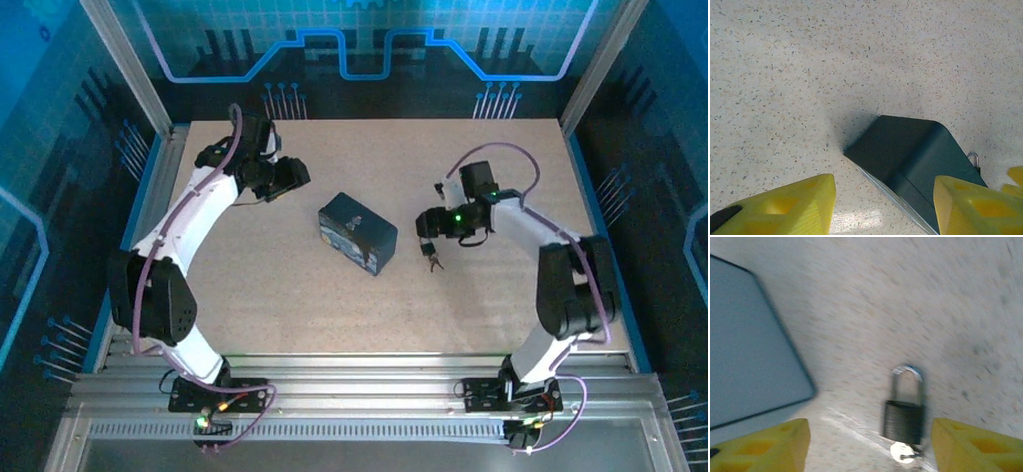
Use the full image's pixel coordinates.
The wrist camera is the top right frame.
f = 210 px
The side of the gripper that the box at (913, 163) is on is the right.
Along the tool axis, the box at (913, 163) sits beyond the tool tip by 76 mm.
